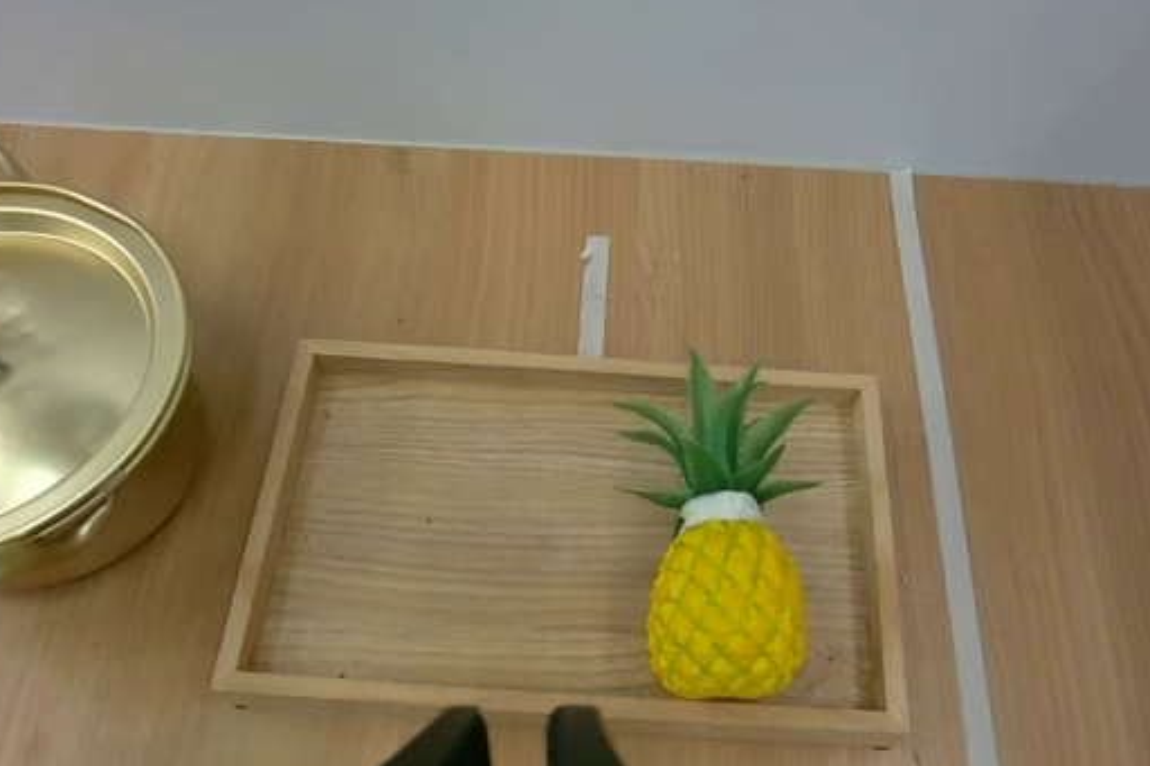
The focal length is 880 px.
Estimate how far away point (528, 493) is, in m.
0.377
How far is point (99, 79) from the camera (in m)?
0.445
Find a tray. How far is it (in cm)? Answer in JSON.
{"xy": [459, 544], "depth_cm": 36.6}
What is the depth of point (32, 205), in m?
0.349
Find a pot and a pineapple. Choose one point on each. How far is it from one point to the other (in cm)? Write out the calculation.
Pot: at (19, 389), depth ≈ 31.4 cm
Pineapple: at (726, 607), depth ≈ 29.8 cm
Gap in the image plane ≈ 26.6 cm
Depth gap = 31.4 − 29.8 = 1.6 cm
Total distance = √(gap in the image plane² + depth gap²) = √(26.6² + 1.6²) = 26.6 cm
